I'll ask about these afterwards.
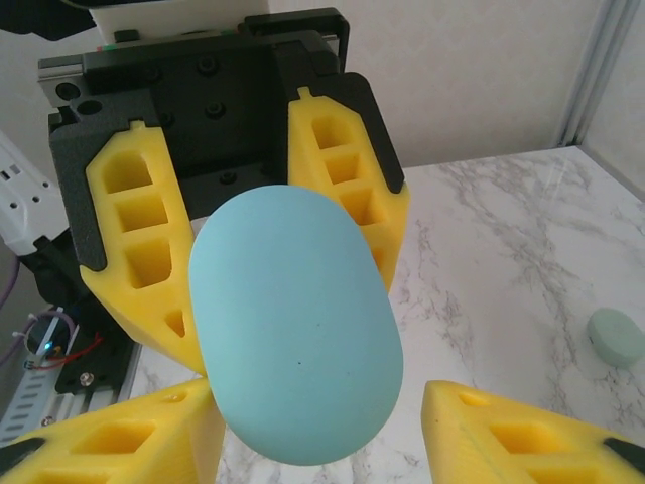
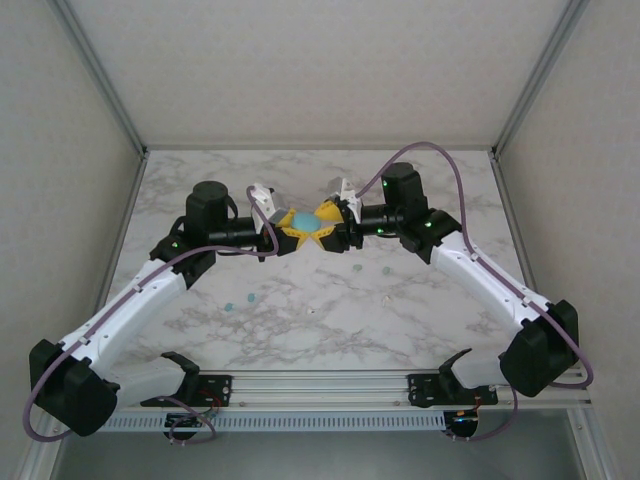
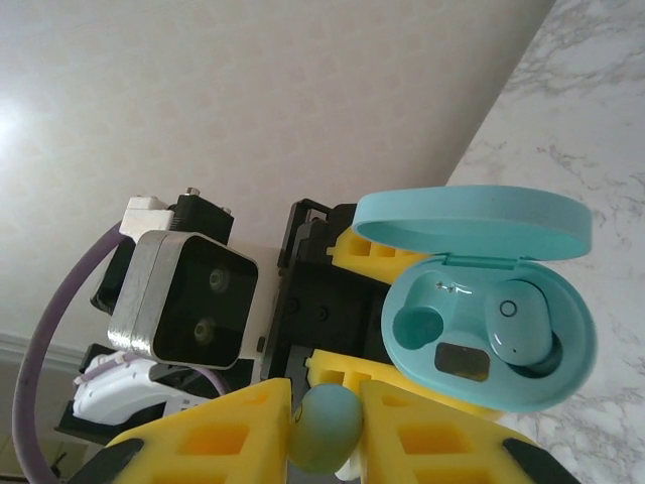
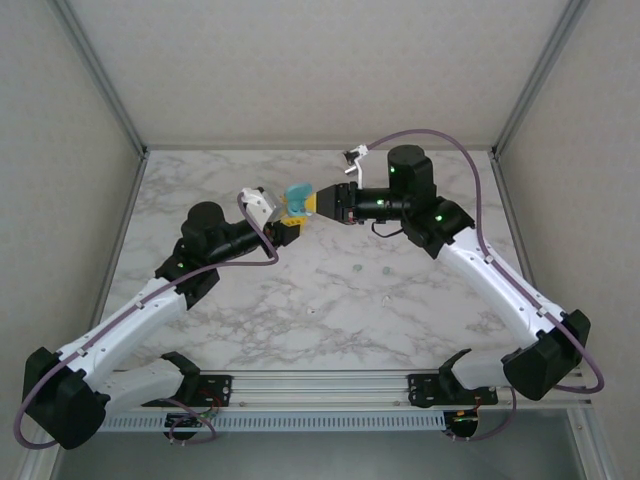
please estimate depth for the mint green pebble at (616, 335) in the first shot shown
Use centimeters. 39.5
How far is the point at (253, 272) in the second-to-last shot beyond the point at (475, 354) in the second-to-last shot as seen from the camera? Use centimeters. 4.5
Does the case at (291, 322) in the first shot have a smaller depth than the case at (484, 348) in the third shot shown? yes
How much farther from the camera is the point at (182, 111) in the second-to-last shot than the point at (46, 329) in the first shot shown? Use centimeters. 8.6
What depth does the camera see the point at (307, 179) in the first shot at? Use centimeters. 11.3
